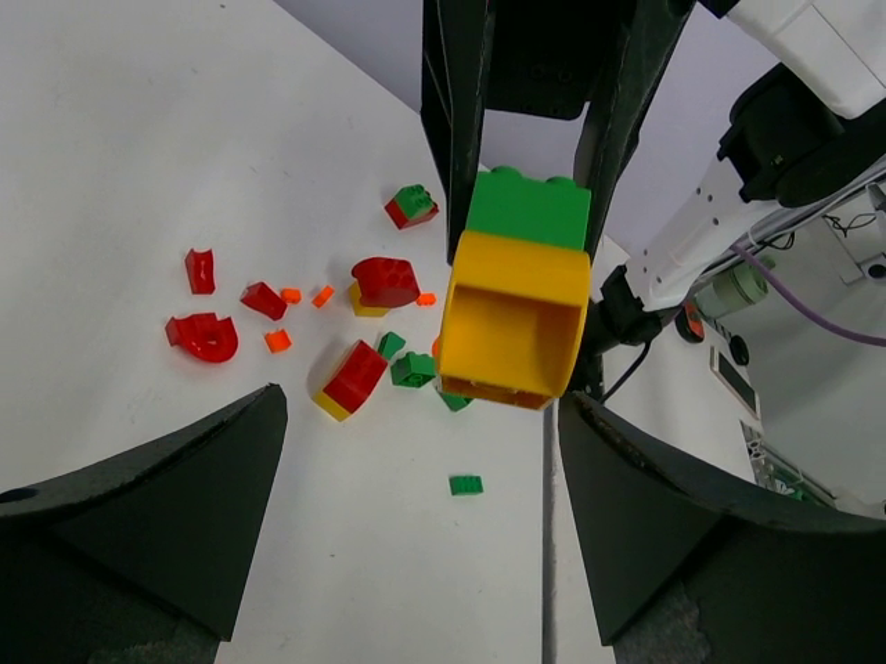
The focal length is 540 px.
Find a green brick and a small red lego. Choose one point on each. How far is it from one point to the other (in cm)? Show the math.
Green brick: at (512, 206), depth ≈ 14.4 cm
Small red lego: at (208, 338), depth ≈ 40.4 cm
Gap in the image plane ≈ 19.7 cm
Depth gap = 40.4 - 14.4 = 26.0 cm
Straight-line distance = √(gap in the image plane² + depth gap²) = √(19.7² + 26.0²) = 32.6 cm
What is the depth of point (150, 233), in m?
0.424
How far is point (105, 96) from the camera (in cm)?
45.5
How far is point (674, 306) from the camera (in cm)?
62.0
